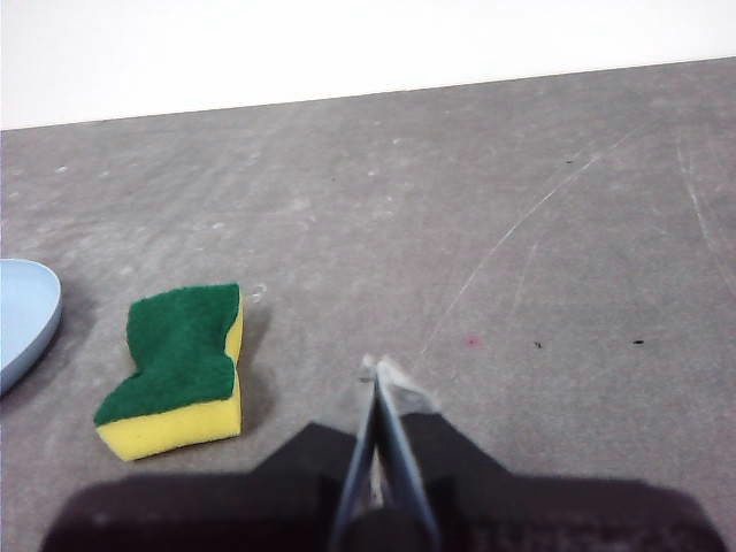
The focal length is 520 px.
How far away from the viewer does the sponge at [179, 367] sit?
0.266 m

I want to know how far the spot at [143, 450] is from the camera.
0.254 m

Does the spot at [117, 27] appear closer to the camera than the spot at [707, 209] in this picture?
No

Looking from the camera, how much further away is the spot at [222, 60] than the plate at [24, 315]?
0.376 m

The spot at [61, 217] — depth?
0.527 m

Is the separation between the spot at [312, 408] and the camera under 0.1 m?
No

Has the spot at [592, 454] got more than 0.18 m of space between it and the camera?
Yes

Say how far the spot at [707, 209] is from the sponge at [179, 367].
0.376 m

